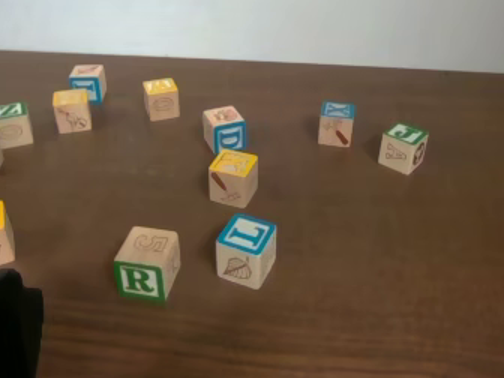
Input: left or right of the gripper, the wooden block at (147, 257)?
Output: Left
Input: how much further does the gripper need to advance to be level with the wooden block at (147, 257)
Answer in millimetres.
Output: 156 millimetres
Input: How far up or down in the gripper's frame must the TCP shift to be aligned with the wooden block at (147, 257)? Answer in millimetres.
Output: Down by 122 millimetres
